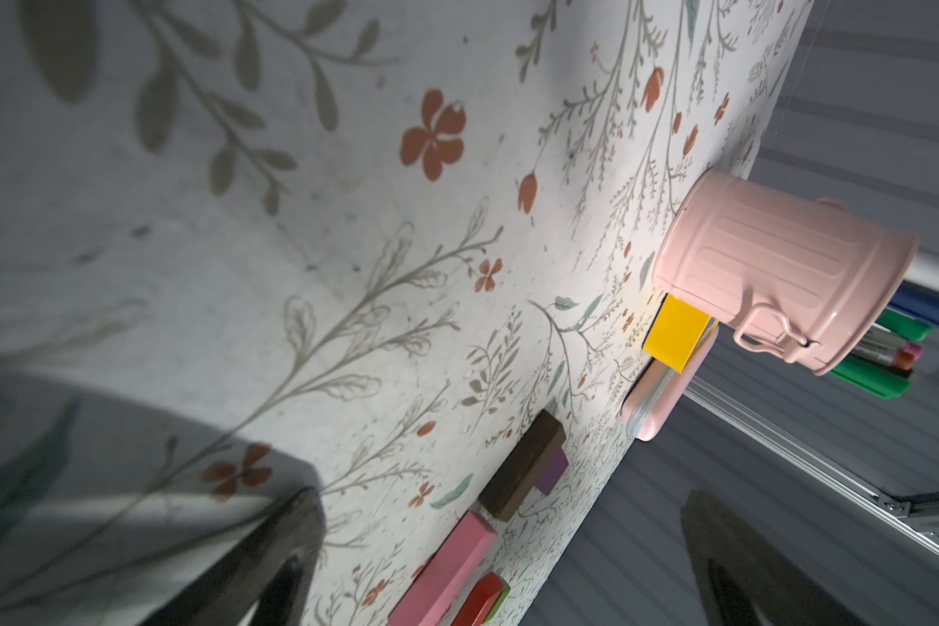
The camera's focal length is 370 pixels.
Q1. how much distance between gripper fingers and the brown block located at 513,482
Report lengths in centimetres.
A1. It measures 11.6 cm.

